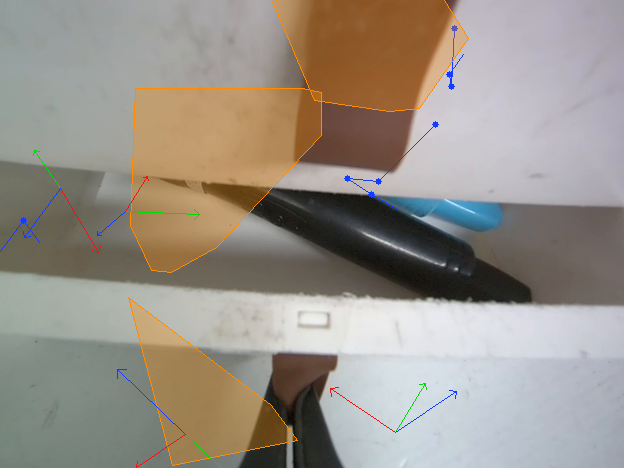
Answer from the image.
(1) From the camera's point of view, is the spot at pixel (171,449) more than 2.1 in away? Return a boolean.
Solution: True
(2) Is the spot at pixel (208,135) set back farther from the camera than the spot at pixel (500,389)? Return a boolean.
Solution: False
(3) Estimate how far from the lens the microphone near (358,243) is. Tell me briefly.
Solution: The depth is 5.3 in.
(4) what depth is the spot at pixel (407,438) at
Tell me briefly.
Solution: Around 5.1 in.
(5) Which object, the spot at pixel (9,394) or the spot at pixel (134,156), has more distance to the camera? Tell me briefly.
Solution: It would be the spot at pixel (9,394).
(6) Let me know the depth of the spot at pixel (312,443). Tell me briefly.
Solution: 2.4 in.
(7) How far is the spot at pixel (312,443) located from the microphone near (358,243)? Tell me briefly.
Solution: I get 3.4 in.
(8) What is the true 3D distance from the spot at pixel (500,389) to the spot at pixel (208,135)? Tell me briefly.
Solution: 6.9 in
